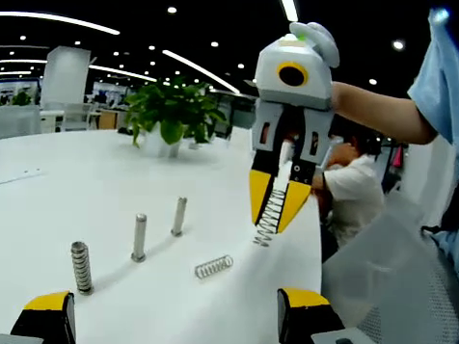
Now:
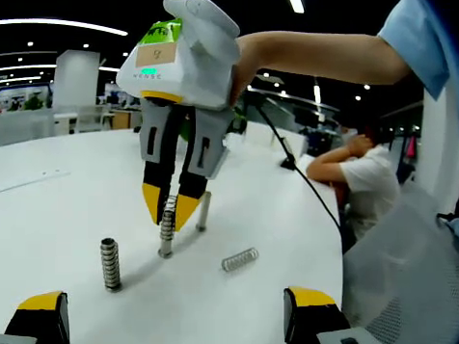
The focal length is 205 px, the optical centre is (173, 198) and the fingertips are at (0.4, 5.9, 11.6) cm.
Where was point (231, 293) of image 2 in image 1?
[207, 299]
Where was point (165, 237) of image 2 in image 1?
[138, 241]
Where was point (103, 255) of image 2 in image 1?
[74, 259]
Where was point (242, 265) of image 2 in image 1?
[216, 272]
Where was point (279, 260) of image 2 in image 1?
[254, 268]
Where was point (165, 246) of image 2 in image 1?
[138, 250]
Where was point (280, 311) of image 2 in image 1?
[269, 314]
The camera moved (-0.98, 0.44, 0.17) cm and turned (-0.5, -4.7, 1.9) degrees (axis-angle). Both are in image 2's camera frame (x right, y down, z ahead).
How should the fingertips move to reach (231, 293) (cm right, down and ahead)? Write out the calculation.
Match in image 1: (207, 299)
Lens distortion: too large to triangulate
Estimated depth ≈ 19.3 cm
Right of the camera ≈ 6.2 cm
Down from the camera ≈ 10.0 cm
From the fingertips = (right, down, depth) − fingertips = (6.2, 10.0, 19.3) − (0.4, 5.9, 11.6) = (5.8, 4.1, 7.7) cm
If I closed now, would that point be between the fingertips? no
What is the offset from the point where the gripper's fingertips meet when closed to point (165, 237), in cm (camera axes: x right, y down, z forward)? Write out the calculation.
Match in image 1: (138, 241)
Lens distortion: small
Corrected for the turn = (138, 241) rotated by (0.5, 4.7, -1.9) degrees = (157, 240)
Disparity in x = 157 − 165 = -8 px, too small to triangulate
Estimated depth ≈ 22.8 cm
Right of the camera = (x − centre x) × depth / focal length = (165 − 173) × 22.8 / 205 = -0.9 cm
Down from the camera = (y − centre y) × depth / focal length = (237 − 198) × 22.8 / 205 = 4.3 cm
From the fingertips = (right, down, depth) − fingertips = (-0.9, 4.3, 22.8) − (0.4, 5.9, 11.6) = (-1.3, -1.6, 11.2) cm
If I closed now, would that point be between the fingertips? no
